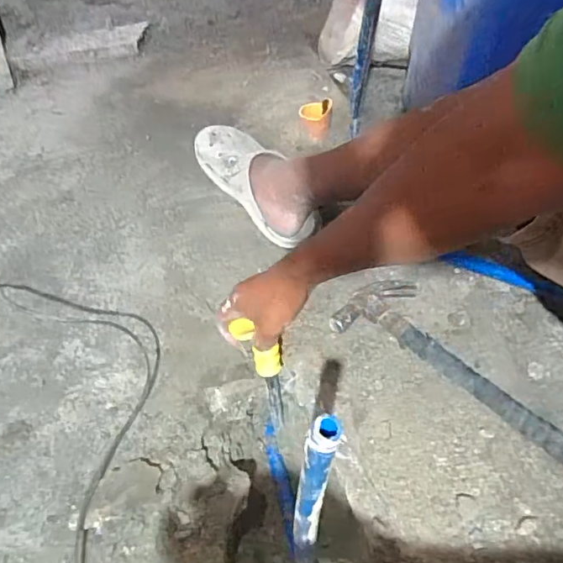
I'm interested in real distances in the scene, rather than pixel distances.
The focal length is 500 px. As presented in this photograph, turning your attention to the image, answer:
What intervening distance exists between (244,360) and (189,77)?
2.270 ft

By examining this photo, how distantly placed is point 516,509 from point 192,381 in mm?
408

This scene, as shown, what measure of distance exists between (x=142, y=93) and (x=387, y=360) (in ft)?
2.500

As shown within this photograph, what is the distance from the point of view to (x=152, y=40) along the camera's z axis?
1.128m

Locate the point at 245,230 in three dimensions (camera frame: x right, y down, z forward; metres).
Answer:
(-0.060, -0.084, 0.813)

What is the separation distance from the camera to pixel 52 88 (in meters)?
1.036

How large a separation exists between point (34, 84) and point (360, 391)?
0.931 meters

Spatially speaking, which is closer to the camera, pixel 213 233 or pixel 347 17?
pixel 213 233

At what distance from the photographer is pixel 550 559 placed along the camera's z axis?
1.752 ft

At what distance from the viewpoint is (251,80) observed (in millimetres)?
1052

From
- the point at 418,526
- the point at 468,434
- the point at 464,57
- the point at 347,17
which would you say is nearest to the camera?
the point at 418,526

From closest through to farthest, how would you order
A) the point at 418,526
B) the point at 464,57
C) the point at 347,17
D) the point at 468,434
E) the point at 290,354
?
the point at 418,526 < the point at 468,434 < the point at 290,354 < the point at 464,57 < the point at 347,17

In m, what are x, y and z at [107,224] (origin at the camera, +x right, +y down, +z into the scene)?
(-0.295, -0.096, 0.822)

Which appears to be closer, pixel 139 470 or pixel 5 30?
pixel 139 470

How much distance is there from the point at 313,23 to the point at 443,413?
3.051 ft

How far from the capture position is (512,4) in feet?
2.217

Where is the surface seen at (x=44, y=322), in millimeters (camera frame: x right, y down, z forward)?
(-346, 59, 704)

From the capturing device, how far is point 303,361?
683mm

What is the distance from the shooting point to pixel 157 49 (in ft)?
3.669

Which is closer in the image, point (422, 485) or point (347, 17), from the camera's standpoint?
point (422, 485)

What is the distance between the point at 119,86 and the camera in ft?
3.429

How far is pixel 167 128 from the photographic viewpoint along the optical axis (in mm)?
978

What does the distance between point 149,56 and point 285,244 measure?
2.060ft
